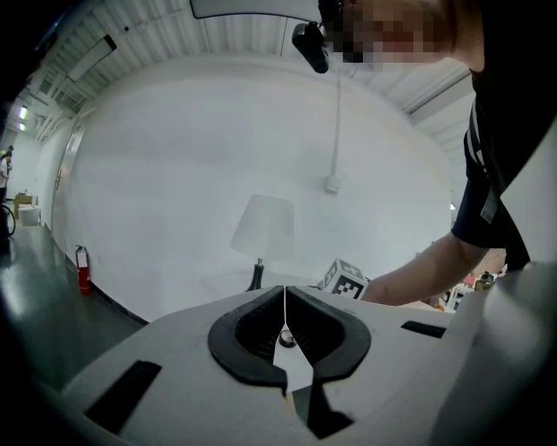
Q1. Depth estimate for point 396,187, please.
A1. 83.6 cm

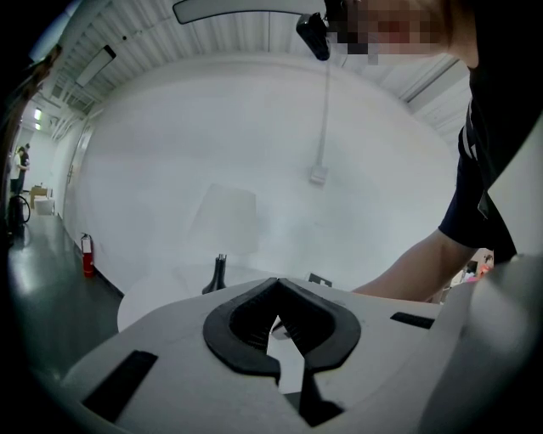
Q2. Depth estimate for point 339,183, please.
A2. 67.4 cm

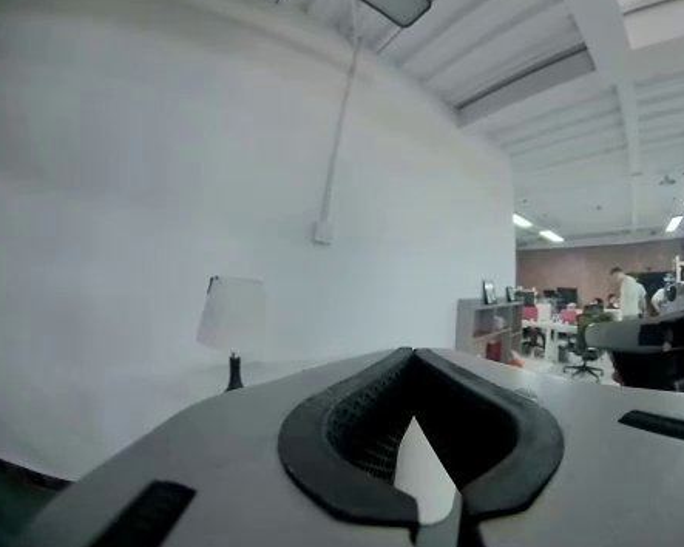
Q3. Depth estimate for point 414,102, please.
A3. 128.8 cm

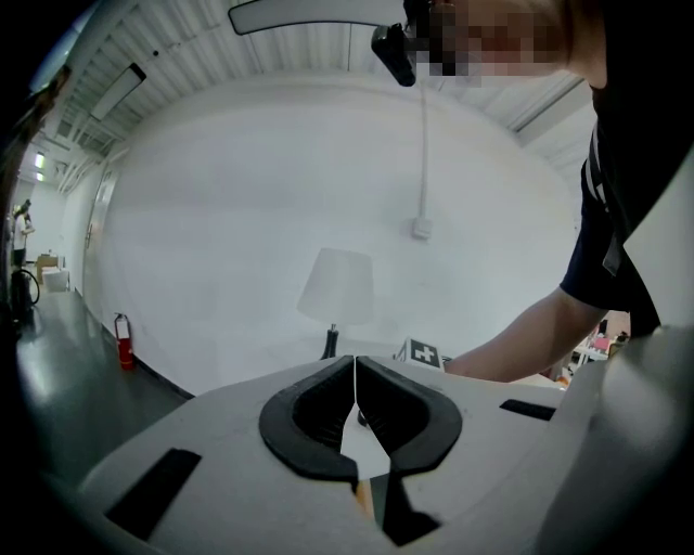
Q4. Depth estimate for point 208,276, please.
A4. 70.5 cm

